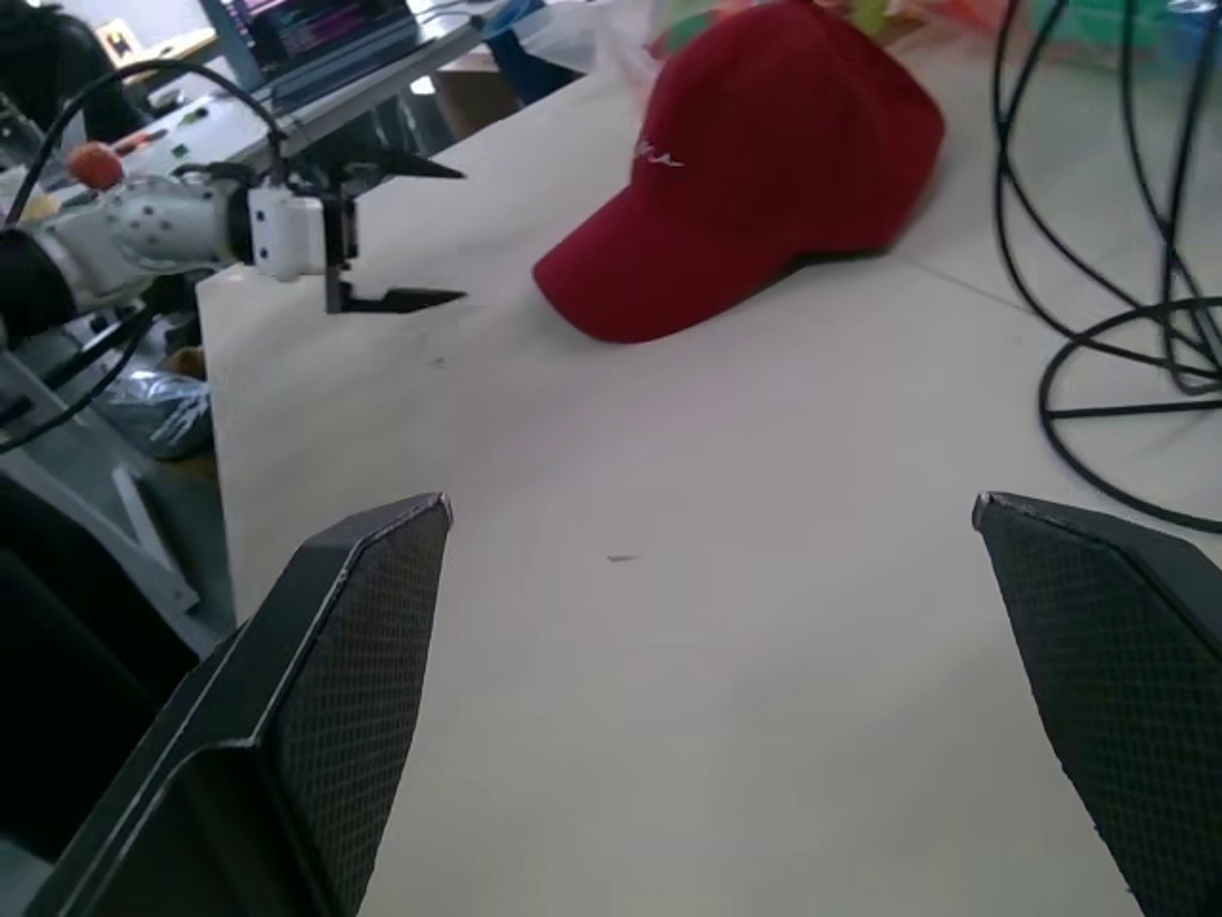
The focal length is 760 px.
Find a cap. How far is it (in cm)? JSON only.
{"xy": [764, 165], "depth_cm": 43.6}
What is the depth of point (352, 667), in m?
0.070
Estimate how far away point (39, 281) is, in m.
0.461
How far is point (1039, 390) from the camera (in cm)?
31.6
